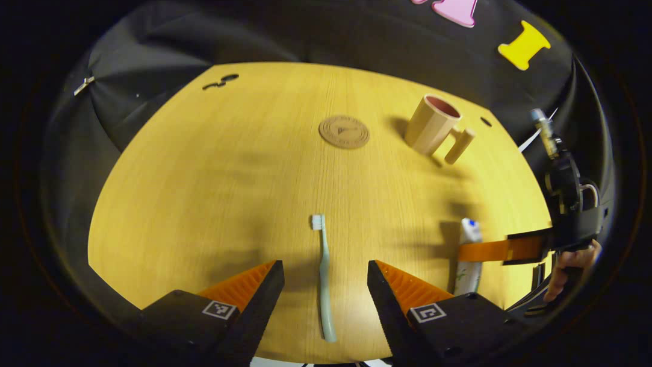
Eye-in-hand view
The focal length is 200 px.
Query: The point at (x=329, y=254) from the white tube near (x=468, y=277), distance?
A. 18.5cm
B. 2.0cm
C. 4.1cm
D. 8.7cm
Result: A.
Query: The point at (x=278, y=180) from the point at (x=307, y=184), distance?
A. 3.9cm
B. 2.2cm
Result: A.
Query: The point at (x=392, y=97) from the point at (x=396, y=131), distance?
A. 25.9cm
B. 17.2cm
Result: B.
Query: The point at (x=379, y=173) from the point at (x=301, y=256), distance?
A. 8.5cm
B. 34.8cm
C. 17.2cm
Result: C.
Query: Camera distance of the point at (x=301, y=256)?
A. 42.1cm
B. 191.0cm
C. 19.8cm
D. 89.7cm
Result: C.
Query: The point at (x=379, y=173) — depth?
A. 59.9cm
B. 27.9cm
Result: B.
Query: The point at (x=392, y=97): how much farther than the point at (x=329, y=254)?
A. 11.8cm
B. 23.5cm
Result: B.
Query: distance camera the point at (x=396, y=131)
A. 34.7cm
B. 50.2cm
C. 72.7cm
Result: A.
